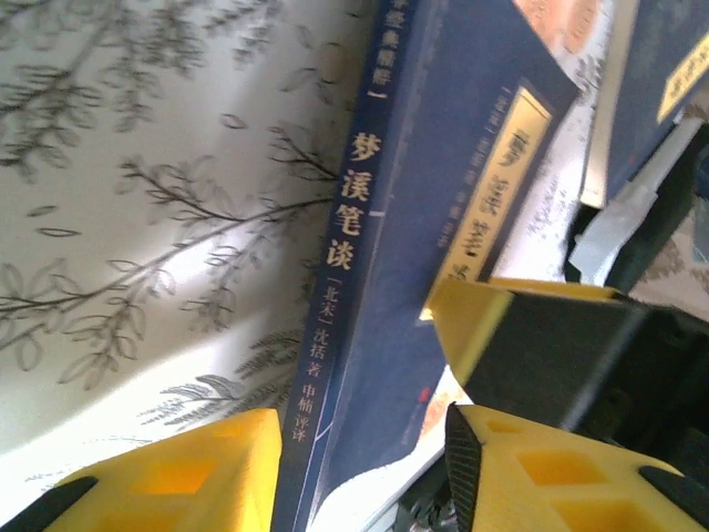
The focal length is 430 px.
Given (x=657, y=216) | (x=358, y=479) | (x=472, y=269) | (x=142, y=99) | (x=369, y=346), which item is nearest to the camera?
(x=142, y=99)

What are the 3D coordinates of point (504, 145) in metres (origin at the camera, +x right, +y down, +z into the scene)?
(0.052, -0.043, 0.154)

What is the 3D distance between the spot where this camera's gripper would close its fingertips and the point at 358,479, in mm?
139

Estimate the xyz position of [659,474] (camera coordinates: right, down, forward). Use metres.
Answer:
(0.043, 0.030, 0.061)

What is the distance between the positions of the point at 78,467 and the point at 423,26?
0.404ft

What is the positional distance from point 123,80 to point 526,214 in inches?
7.83

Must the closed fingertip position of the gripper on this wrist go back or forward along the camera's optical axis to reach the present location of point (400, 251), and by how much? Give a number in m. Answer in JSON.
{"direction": "forward", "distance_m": 0.039}

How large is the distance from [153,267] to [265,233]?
2.7 centimetres

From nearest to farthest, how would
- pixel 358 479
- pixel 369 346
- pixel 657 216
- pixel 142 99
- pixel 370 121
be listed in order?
pixel 142 99, pixel 370 121, pixel 369 346, pixel 358 479, pixel 657 216

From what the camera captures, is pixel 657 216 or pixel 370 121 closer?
pixel 370 121

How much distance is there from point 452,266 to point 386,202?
7.2 centimetres

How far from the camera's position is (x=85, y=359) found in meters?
0.086

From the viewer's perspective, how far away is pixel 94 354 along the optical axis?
0.087 m

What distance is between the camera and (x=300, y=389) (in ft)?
0.348

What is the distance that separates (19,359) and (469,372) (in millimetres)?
118

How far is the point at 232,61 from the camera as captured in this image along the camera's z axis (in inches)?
3.21

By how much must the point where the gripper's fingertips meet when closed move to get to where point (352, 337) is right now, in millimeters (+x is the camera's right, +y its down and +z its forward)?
(-3, -17, 12)

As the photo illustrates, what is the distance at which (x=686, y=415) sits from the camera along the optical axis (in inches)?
4.52

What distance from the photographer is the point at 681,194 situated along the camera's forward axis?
0.971 feet

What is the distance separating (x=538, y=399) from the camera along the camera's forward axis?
130mm

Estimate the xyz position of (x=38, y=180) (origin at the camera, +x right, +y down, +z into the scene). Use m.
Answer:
(-0.051, -0.014, 0.068)

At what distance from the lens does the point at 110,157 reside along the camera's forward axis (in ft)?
0.241

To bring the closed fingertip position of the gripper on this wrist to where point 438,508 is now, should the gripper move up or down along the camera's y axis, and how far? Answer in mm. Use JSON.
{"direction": "down", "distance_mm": 146}

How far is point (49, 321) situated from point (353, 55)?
0.279 feet

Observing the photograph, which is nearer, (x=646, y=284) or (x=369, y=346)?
(x=369, y=346)

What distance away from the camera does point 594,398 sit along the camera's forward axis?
12.6cm
